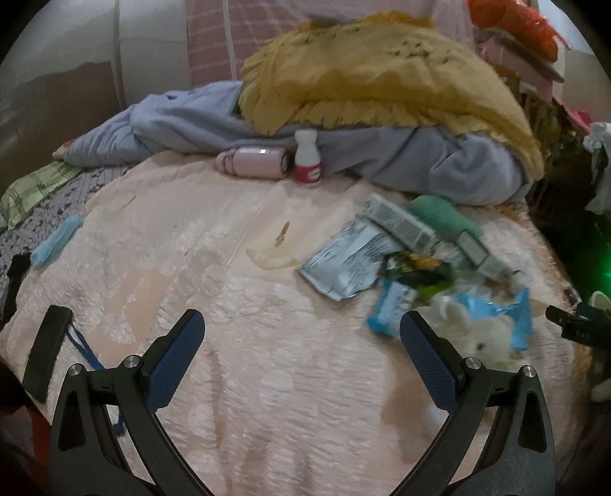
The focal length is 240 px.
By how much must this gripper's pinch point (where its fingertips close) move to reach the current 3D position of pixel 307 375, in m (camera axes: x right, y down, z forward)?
(0.006, 0.080, 0.061)

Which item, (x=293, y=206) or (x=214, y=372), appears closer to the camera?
(x=214, y=372)

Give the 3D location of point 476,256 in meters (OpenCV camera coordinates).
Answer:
(0.197, 0.008, 0.212)

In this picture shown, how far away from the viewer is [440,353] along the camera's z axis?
0.231 ft

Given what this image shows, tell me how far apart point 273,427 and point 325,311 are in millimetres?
135

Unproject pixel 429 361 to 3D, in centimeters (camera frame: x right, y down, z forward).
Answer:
(5.0, 4.4, 7.5)

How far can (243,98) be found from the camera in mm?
410

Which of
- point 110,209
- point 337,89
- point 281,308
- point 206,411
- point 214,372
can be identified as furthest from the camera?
point 110,209

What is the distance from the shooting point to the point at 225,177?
479 millimetres

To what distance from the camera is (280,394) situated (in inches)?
6.91

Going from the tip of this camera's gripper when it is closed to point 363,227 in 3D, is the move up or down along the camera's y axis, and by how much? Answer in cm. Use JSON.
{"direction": "up", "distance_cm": 6.4}

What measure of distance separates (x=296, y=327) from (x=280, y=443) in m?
0.12

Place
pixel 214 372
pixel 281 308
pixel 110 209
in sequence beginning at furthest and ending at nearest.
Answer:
1. pixel 110 209
2. pixel 281 308
3. pixel 214 372

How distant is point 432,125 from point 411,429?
45.1 centimetres

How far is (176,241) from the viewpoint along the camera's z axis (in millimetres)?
325

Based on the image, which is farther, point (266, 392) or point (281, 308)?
point (281, 308)

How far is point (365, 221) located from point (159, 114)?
2.148ft

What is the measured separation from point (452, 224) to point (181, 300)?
1.249 feet

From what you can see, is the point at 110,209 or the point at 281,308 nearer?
the point at 281,308

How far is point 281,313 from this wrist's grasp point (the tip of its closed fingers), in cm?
12.5

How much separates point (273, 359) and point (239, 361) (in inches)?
1.27

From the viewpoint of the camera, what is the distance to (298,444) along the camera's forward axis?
0.14 metres

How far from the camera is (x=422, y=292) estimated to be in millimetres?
241

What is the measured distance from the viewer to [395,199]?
0.40 metres

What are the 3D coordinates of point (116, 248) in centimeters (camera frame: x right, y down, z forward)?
(-31.8, -0.1, 31.2)

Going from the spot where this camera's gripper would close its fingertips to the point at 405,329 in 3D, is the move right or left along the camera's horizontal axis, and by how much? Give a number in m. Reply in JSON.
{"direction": "right", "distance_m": 0.051}

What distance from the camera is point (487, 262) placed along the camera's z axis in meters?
0.21
